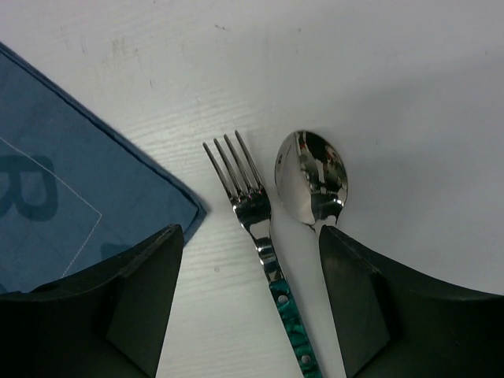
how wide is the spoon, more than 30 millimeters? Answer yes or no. yes
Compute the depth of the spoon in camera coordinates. 171 millimeters
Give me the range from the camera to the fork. 196 millimeters
